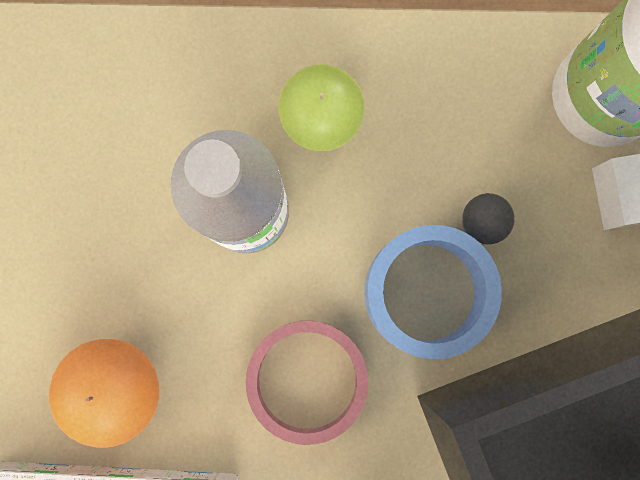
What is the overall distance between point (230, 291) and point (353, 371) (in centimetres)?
11.6

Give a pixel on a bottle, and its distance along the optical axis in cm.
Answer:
[231,190], 45.6 cm

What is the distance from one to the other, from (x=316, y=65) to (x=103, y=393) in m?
0.28

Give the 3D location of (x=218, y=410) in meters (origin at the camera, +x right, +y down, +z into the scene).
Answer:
(-0.080, 0.134, 0.649)

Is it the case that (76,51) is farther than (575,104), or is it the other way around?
(76,51)

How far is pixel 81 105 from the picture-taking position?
66.7cm

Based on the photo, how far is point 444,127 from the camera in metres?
0.67

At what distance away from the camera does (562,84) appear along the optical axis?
64.0 cm

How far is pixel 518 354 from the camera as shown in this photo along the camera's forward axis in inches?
25.68

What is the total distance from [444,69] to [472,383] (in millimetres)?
252

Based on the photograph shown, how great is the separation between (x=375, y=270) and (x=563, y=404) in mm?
179

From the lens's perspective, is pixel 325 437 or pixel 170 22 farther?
pixel 170 22

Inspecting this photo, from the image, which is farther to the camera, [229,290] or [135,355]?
[229,290]

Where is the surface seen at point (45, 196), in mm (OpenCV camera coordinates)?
(-220, -35, 661)

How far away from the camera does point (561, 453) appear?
0.64m

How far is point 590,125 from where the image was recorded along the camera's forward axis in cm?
62.6

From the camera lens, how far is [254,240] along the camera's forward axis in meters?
0.56

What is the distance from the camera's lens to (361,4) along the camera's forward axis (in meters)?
1.37
